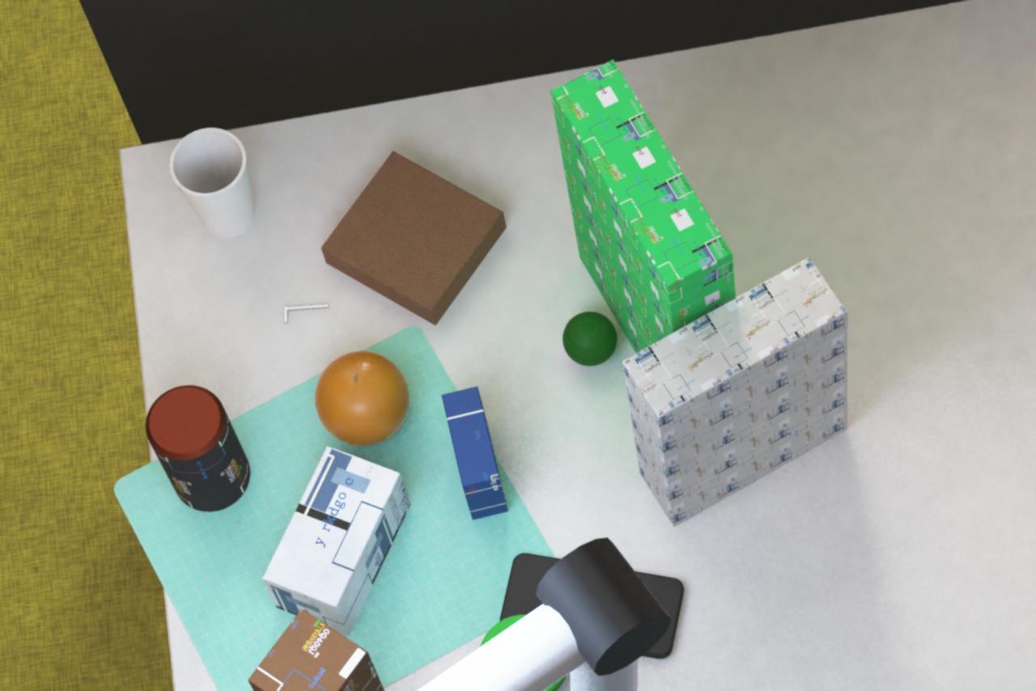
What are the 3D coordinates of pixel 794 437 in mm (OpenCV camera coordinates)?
(225, 75, 2502)

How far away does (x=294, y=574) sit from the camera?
8.096 feet

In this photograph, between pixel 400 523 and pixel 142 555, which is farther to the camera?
pixel 142 555

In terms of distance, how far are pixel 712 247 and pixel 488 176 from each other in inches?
16.59

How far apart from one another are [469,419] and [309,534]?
16.1cm

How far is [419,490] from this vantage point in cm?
256.4

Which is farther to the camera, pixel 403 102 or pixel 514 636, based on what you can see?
pixel 403 102

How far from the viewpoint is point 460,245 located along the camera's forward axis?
103.21 inches

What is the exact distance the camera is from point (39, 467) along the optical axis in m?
3.307

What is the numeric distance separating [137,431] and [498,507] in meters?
0.873

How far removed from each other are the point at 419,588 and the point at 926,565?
415 millimetres

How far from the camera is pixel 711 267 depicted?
2304mm

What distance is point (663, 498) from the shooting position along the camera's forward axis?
2.504 meters

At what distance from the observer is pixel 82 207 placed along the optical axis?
3.435 m

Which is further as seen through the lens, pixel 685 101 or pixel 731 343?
pixel 685 101

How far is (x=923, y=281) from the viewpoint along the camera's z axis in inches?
102.39

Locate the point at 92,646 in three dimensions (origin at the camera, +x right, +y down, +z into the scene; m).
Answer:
(-0.446, 0.315, 3.215)
